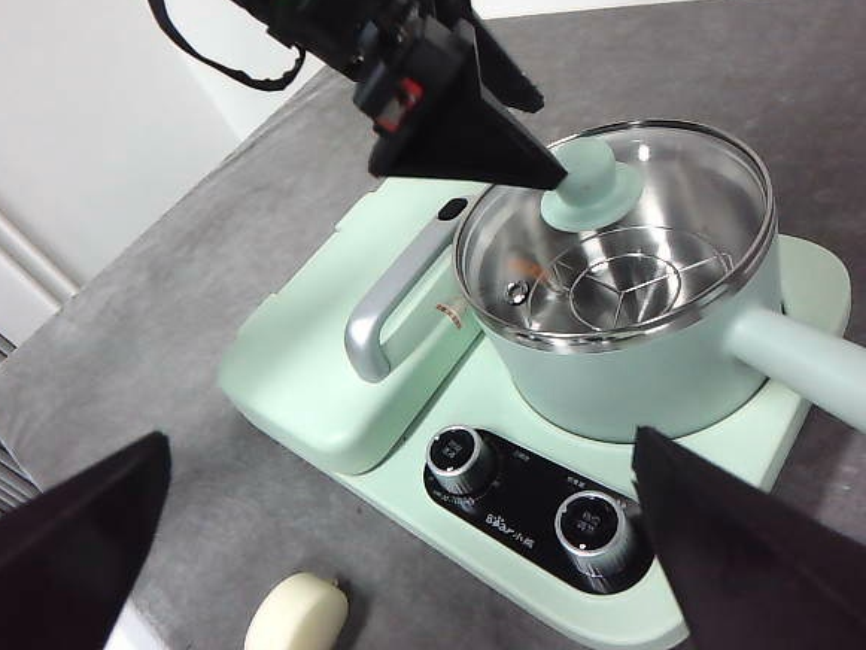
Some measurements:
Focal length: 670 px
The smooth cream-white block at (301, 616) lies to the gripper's left.
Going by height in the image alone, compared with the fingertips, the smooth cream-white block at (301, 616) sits lower.
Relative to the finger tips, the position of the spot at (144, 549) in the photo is lower.
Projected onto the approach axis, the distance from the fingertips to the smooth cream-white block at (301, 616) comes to 18.5 centimetres.
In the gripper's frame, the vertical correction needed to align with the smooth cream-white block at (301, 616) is 23.8 centimetres down.
